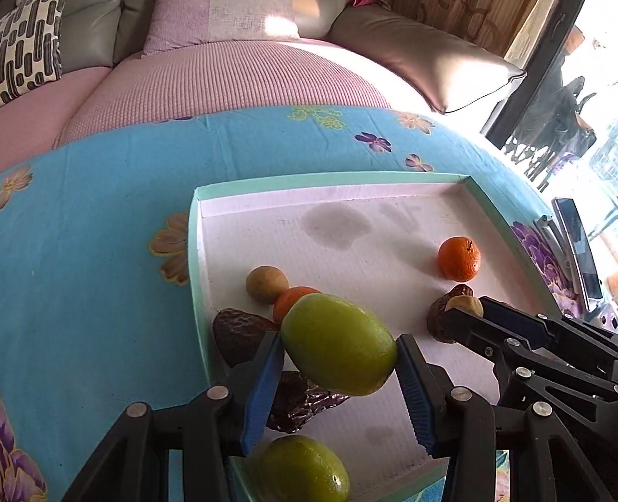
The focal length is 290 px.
Input: Does the white tray near <331, 180> sit beyond the 350 mm mark from the camera? Format: JSON
Output: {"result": false}
Input: What distance is the point at <481, 191> from the camera at? Answer in mm. Format: JSON
Output: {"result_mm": 270}
Input: Estimate the distance that separates the point at <130, 296> and the small tan fruit near <266, 282>. Answer in mm. Format: JSON
Output: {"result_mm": 101}
Input: Is it more than 70 mm from the camera to the small tan fruit near <266, 282>? Format: JSON
Output: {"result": true}
Input: How much is the distance from the white tray near <331, 180> to the point at <481, 191>? Answer in mm. Format: JSON
Output: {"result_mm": 176}
Input: How far apart are the point at <430, 145> and the green citrus fruit near <338, 343> in real space, point to point? Answer in mm. Format: JSON
Output: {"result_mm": 368}
